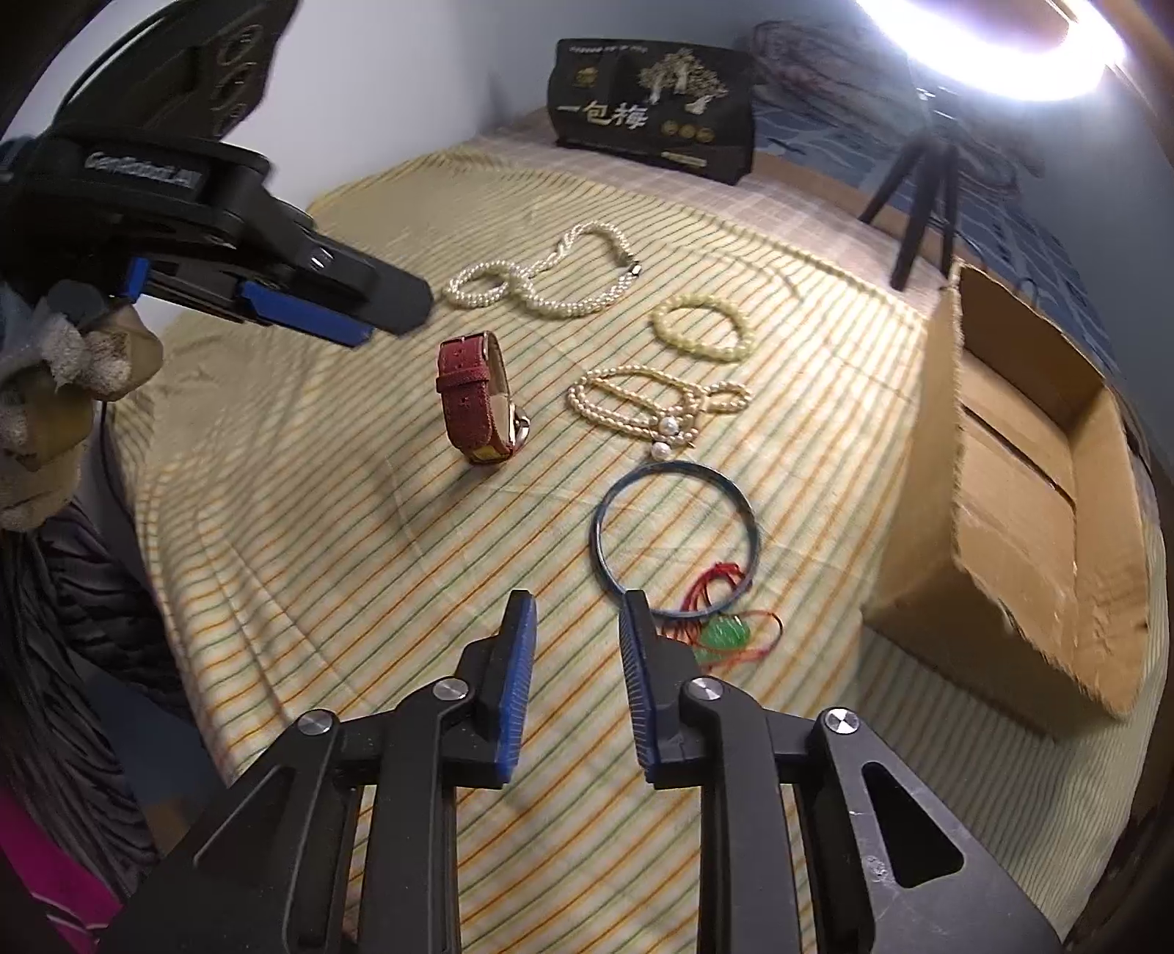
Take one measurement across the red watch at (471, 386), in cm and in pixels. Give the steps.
Real size: about 5.6 cm
Endpoints: (453, 339), (502, 462)
Size in pixels = sqrt((502 - 453)^2 + (462 - 339)^2) = 132 px
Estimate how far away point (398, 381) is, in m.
0.235
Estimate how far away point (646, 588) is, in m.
0.171
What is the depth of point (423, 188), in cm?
37.1
